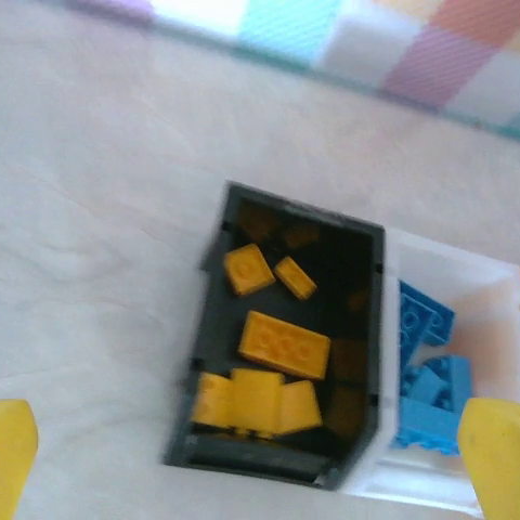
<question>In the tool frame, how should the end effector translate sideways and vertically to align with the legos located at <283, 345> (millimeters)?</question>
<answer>29 mm to the right, then 122 mm down</answer>
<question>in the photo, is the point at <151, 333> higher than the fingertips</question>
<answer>yes</answer>
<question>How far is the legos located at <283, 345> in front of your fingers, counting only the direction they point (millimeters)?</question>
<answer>188 mm</answer>
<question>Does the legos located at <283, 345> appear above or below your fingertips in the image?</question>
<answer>above</answer>
